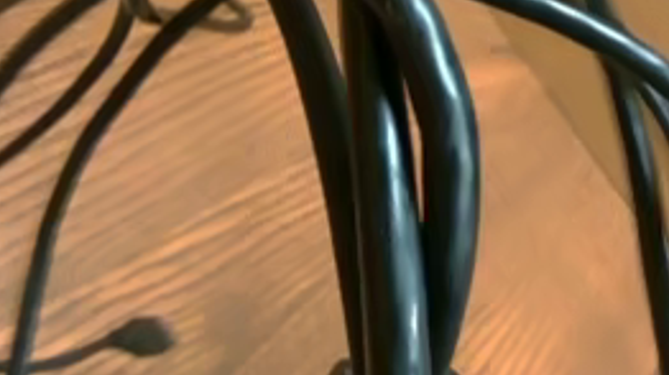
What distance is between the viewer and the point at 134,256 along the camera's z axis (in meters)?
0.450

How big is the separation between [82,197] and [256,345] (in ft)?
0.404

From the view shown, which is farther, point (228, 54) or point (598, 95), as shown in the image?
point (598, 95)

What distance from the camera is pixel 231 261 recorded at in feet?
1.611

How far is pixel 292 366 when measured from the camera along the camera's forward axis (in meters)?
0.483

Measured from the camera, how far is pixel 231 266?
48.9 centimetres

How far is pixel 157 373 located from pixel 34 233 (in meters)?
0.091

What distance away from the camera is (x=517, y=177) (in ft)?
2.435

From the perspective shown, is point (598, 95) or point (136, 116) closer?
point (136, 116)

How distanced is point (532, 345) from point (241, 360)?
0.879 ft

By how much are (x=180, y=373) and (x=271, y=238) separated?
11.1cm

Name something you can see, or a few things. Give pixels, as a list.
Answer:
- cables (407, 161)

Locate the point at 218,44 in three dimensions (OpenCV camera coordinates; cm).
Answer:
(-7.8, -9.8, 57.0)

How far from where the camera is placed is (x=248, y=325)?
47.8cm

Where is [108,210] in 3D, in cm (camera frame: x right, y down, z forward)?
(-11.8, 1.1, 45.3)

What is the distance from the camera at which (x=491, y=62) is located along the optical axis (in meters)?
0.820

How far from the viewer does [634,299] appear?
77.9 centimetres

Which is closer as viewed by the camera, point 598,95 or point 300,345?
point 300,345
